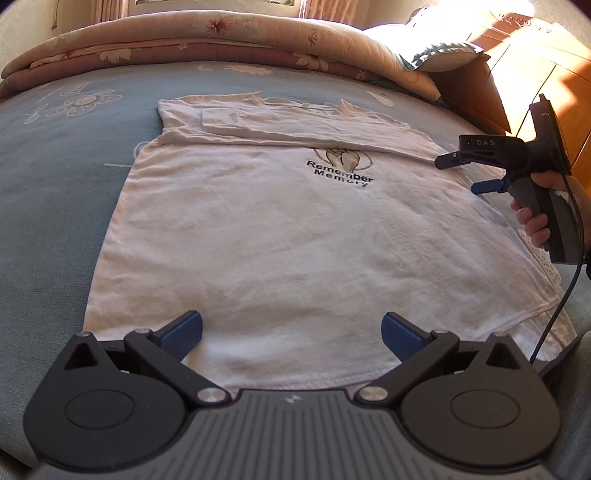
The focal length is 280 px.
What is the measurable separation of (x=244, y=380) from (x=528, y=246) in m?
0.410

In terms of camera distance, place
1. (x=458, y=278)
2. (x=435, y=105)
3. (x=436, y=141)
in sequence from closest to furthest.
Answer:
(x=458, y=278) → (x=436, y=141) → (x=435, y=105)

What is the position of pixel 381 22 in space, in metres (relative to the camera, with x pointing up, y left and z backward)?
(1.945, -0.758, -1.660)

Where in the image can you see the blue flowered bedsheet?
(55, 192)

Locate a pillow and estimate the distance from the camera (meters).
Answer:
[432, 48], 0.773 meters

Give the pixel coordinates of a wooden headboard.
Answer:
(567,92)

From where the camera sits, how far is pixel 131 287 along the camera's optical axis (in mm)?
148

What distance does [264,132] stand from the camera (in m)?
0.320

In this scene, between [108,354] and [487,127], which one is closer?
[108,354]

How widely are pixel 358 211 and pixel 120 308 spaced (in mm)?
206

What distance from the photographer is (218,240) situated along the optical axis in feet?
0.622

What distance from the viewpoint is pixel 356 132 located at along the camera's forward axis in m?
0.396

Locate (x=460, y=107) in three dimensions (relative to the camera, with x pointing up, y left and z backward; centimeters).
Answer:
(61.6, -72.6, -91.2)

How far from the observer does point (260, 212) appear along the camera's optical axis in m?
0.219

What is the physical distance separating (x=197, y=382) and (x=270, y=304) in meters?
0.098

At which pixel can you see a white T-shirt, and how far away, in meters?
[280, 236], 0.205 meters

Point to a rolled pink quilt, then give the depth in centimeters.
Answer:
[221, 40], 71.8 centimeters

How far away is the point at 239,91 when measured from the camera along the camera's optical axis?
0.477 meters

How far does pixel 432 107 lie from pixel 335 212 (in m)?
0.973

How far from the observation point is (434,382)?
61 mm

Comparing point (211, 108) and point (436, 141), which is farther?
point (436, 141)

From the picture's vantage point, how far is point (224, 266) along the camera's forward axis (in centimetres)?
17.5
